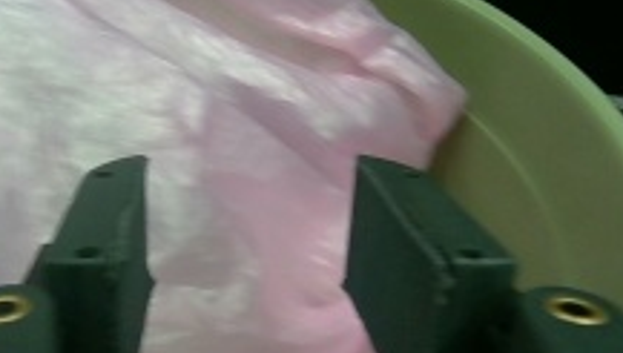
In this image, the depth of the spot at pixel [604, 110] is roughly 18.2 cm.
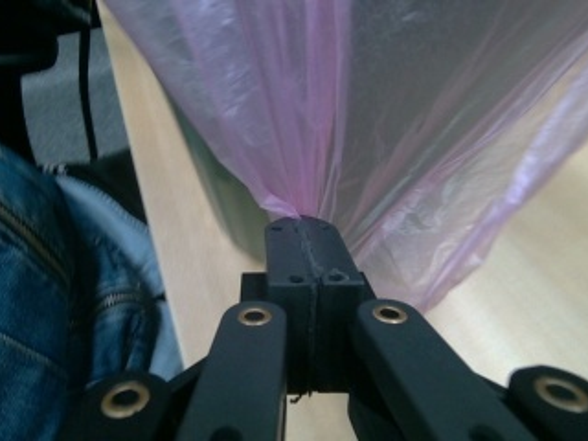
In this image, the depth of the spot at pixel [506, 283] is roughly 24.6 cm.
